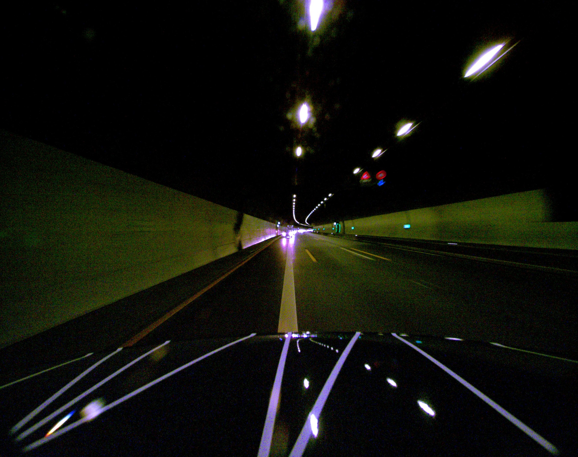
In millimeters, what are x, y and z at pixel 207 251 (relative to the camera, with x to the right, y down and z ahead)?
(-4036, 994, 9915)

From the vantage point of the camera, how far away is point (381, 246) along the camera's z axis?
53.6ft

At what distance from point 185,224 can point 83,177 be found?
4.07 m

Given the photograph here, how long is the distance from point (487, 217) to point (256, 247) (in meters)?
17.0

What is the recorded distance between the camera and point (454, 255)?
9.04m

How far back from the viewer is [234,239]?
48.7ft

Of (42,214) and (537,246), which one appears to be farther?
(537,246)

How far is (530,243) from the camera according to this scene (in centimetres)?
1063

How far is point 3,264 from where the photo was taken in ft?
9.66

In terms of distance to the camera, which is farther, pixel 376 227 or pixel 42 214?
pixel 376 227

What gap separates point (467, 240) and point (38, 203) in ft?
65.9

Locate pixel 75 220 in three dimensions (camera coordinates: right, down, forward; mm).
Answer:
(-4157, -195, 3929)

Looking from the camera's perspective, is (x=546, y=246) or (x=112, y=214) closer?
(x=112, y=214)

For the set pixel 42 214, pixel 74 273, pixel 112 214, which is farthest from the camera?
pixel 112 214

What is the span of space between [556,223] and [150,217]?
699 inches

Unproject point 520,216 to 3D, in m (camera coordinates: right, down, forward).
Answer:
(12.78, -0.81, 11.27)

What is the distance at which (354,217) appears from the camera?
39.6 meters

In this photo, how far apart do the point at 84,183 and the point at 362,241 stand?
807 inches

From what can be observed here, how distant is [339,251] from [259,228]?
14.8 meters

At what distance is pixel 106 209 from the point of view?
4.56m

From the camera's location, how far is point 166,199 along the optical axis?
21.6 feet

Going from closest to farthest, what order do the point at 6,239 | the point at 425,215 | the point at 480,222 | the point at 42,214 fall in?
1. the point at 6,239
2. the point at 42,214
3. the point at 480,222
4. the point at 425,215

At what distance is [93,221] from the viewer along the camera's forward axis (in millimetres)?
4290
